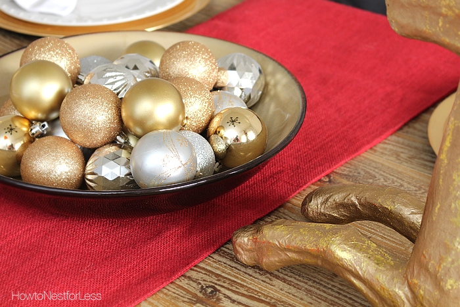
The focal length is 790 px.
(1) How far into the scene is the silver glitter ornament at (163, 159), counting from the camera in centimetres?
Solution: Depth: 72.3 cm.
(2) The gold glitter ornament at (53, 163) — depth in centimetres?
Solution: About 75.4 cm from the camera.
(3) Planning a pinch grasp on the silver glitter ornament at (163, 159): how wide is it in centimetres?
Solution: Around 6.0 cm, I'd say.
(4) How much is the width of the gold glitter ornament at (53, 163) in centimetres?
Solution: Probably around 6.0 cm.
